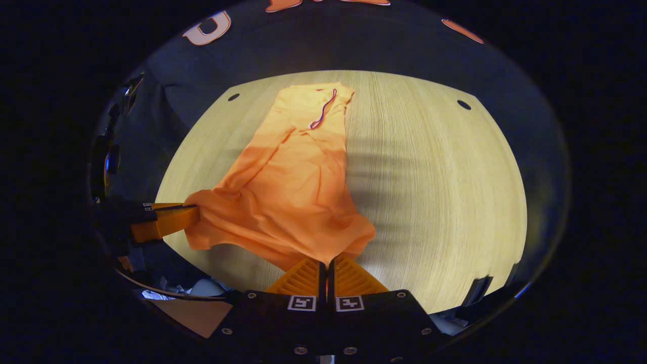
How far away from the viewer does point (357, 208) sit in cm?
Answer:
22.2
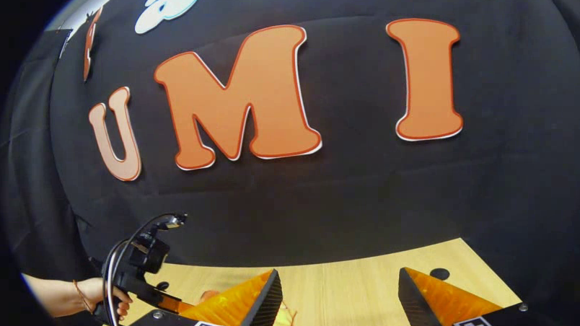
How far away from the viewer does point (425, 154) sit in cm?
Answer:
43.1
